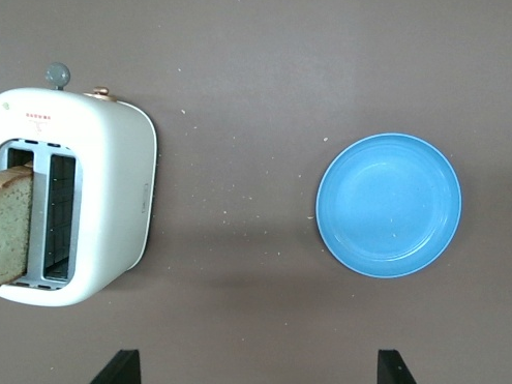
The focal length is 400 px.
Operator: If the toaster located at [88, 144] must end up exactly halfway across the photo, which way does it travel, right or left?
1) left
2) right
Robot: 2)
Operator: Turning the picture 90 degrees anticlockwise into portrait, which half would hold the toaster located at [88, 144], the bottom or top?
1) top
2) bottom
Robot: 2)
